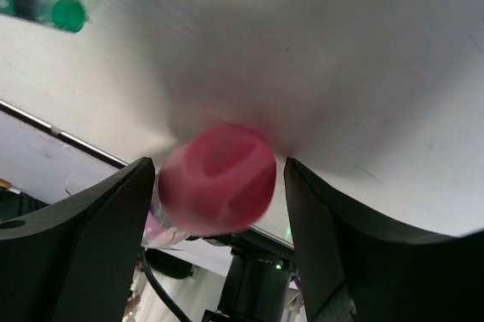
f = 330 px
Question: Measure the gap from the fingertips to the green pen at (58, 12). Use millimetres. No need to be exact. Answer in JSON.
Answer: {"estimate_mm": 86}

